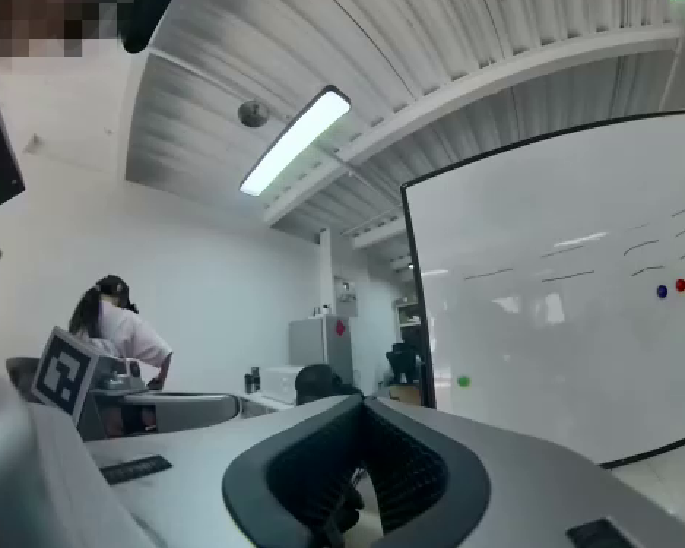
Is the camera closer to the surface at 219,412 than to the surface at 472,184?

yes

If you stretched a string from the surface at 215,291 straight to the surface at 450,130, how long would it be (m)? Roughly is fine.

3.0 m

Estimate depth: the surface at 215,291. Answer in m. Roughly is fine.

2.3 m

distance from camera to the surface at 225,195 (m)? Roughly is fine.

2.6 m

